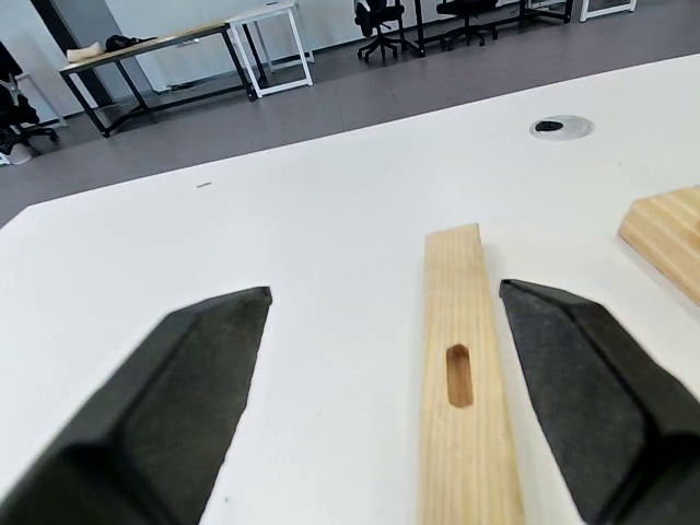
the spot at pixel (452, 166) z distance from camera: 14.2 inches
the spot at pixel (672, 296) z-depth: 7.9 inches
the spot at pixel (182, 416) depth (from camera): 2.4 inches
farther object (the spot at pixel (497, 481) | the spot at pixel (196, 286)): the spot at pixel (196, 286)
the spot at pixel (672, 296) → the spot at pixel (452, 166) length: 9.0 inches
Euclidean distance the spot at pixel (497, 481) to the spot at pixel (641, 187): 11.0 inches
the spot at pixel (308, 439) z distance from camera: 7.3 inches
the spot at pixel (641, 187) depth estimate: 10.9 inches
